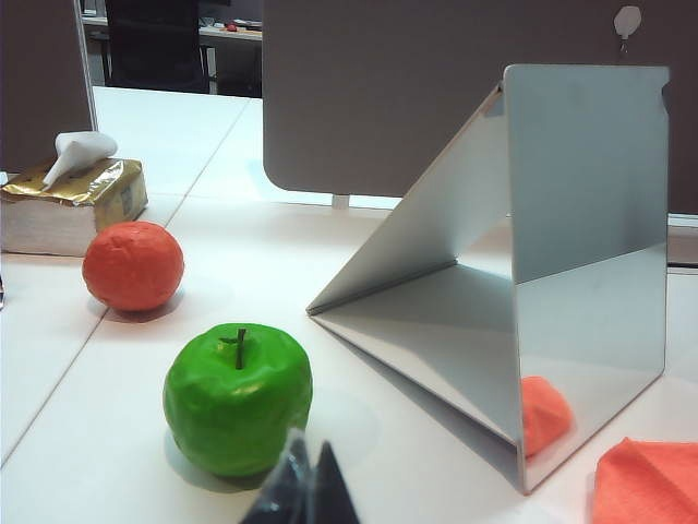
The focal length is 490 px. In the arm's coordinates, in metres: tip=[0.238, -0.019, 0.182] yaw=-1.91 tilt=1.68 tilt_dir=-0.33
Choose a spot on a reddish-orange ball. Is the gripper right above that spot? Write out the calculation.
Reddish-orange ball: pixel (134, 261)
Where the gripper would land: below the picture
Offset right in the picture: about -0.155 m
Offset up in the picture: about 0.269 m
Picture right, in the arm's axes = (cos(yaw), sin(yaw)) = (cos(-1.91), sin(-1.91)) = (-0.333, -0.943)
Picture up, in the arm's axes = (-sin(yaw), cos(yaw)) = (0.943, -0.333)
Move = offset right * picture right + offset up * picture up = -0.155 * (-0.333, -0.943) + 0.269 * (0.943, -0.333) = (0.305, 0.057) m
Target = tip + move = (0.238, -0.019) + (0.305, 0.057) = (0.543, 0.038) m
Distance to move = sqrt(0.305^2 + 0.057^2) = 0.310 m
Lined up (within 0.02 m)? 0.310 >= 0.02, so no
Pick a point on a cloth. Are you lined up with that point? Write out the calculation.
Cloth: pixel (646, 479)
Where the gripper would land: below the picture
Offset right in the picture: about 0.177 m
Offset up in the picture: about 0.138 m
Picture right, in the arm's axes = (cos(yaw), sin(yaw)) = (cos(-1.91), sin(-1.91)) = (-0.333, -0.943)
Picture up, in the arm's axes = (-sin(yaw), cos(yaw)) = (0.943, -0.333)
Move = offset right * picture right + offset up * picture up = 0.177 * (-0.333, -0.943) + 0.138 * (0.943, -0.333) = (0.071, -0.213) m
Target = tip + move = (0.238, -0.019) + (0.071, -0.213) = (0.309, -0.232) m
Distance to move = sqrt(0.071^2 + (-0.213)^2) = 0.225 m
Lined up (within 0.02 m)? 0.225 >= 0.02, so no
